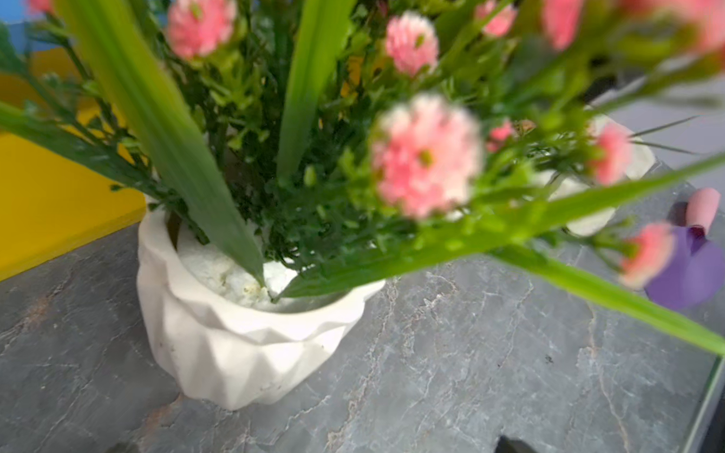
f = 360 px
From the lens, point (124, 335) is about 21 cm away.
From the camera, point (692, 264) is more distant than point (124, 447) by 34 cm.
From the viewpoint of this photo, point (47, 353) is 19 cm away.
